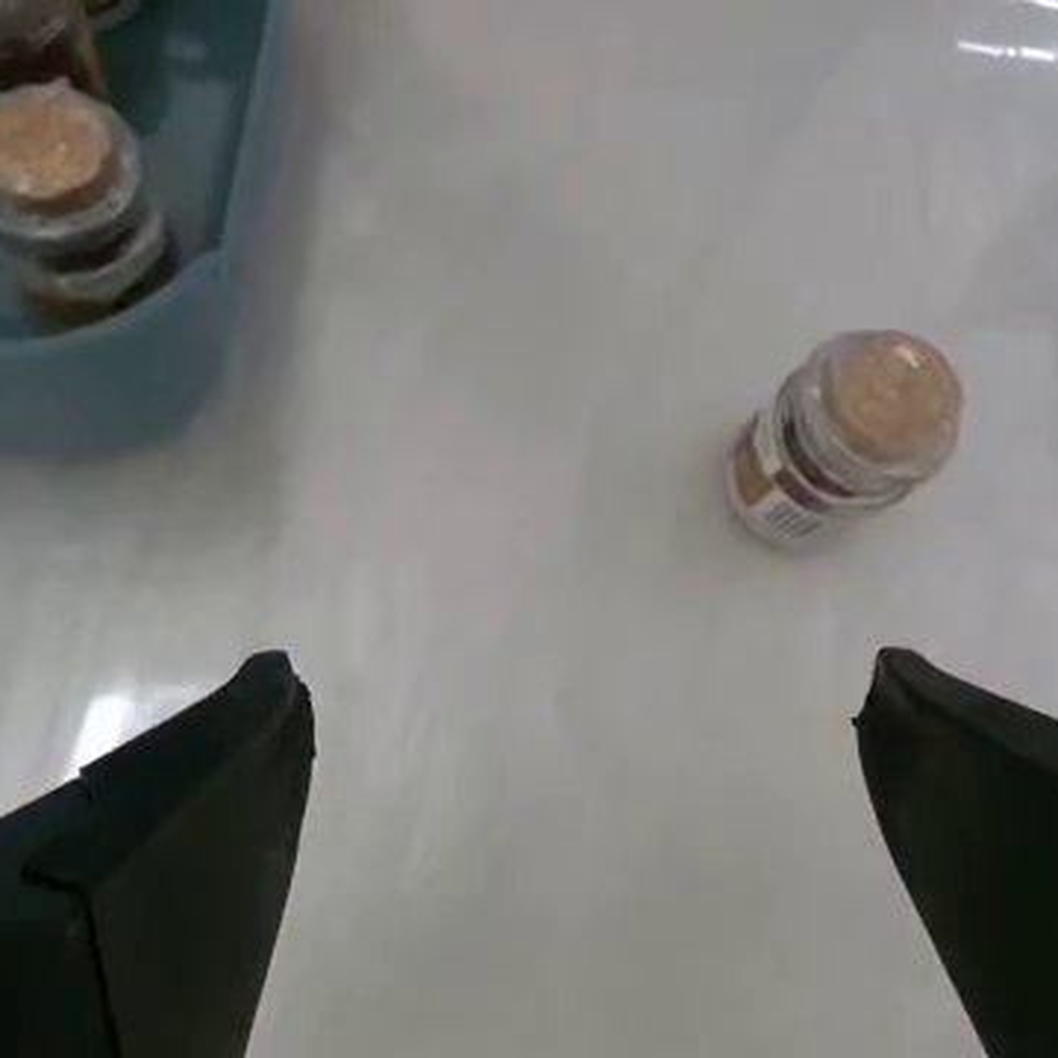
(1) From the tan-lidded spice jar at pixel column 1, row 45, is the small cork-topped jar at pixel column 850, row 439 down or up in the frame? Answer in JSON.
Solution: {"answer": "down"}
(2) If the small cork-topped jar at pixel column 850, row 439 stays put, which way does the tan-lidded spice jar at pixel column 1, row 45 go to reach it, right or left? Answer in JSON.
Solution: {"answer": "right"}
(3) Can you confirm whether the small cork-topped jar at pixel column 850, row 439 is wider than 0.018 metres? Answer in JSON.
Solution: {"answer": true}
